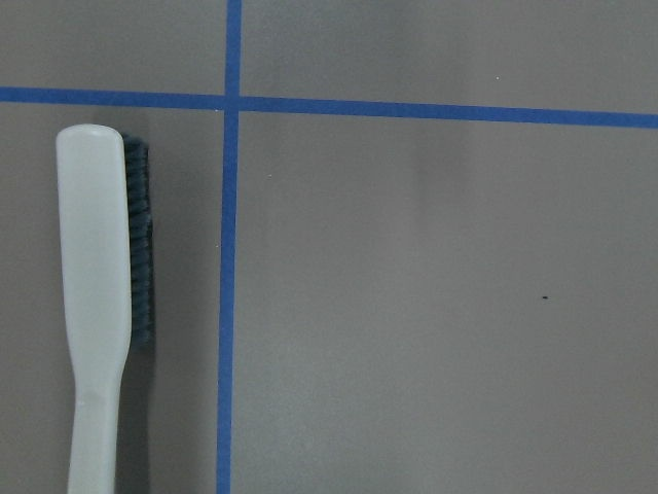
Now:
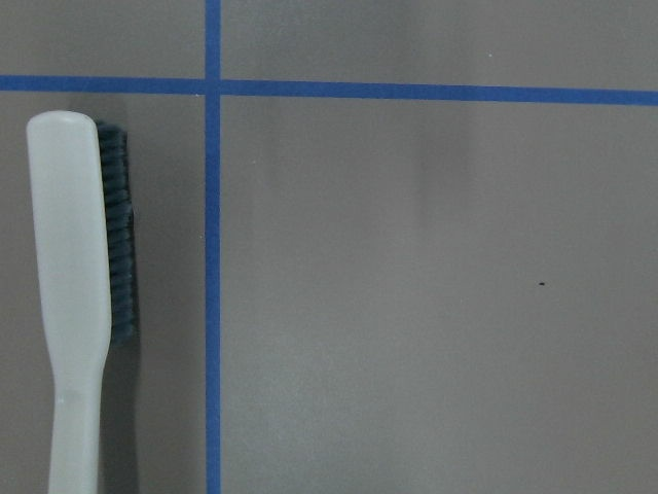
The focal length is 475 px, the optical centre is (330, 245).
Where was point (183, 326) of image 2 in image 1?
[197, 333]
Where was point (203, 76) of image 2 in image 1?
[222, 93]
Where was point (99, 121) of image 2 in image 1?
[124, 135]
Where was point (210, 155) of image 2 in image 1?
[227, 168]
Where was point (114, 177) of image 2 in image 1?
[136, 188]
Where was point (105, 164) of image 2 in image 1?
[129, 175]
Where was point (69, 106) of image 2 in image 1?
[94, 119]
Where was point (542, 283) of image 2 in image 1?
[544, 296]
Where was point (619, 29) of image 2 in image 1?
[619, 55]
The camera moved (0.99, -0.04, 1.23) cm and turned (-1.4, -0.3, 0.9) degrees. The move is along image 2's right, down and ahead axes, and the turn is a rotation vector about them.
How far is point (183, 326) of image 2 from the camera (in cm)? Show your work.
Match in image 1: (197, 333)
Lens distortion: small
With the camera's turn undone = (197, 333) rotated by (1.4, 0.3, -0.9) degrees = (202, 323)
Parallax in x = 202 − 183 = 19 px
Pixels from centre = 202 − 330 = -128 px
Depth = (focal length × move right − pixels from centre × move ahead) / parallax = (475 × 0.99 − (-128) × 1.23) / 19 = (470.25 − (-157.44)) / 19 = 627.69 / 19 = 33.0 cm
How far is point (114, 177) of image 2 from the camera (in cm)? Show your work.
Match in image 1: (136, 188)
Lens distortion: small
With the camera's turn undone = (136, 188) rotated by (1.4, 0.3, -0.9) degrees = (137, 179)
Parallax in x = 137 − 114 = 23 px
Pixels from centre = 137 − 330 = -193 px
Depth = (focal length × move right − pixels from centre × move ahead) / parallax = (475 × 0.99 − (-193) × 1.23) / 23 = (470.25 − (-237.39)) / 23 = 707.64 / 23 = 30.8 cm
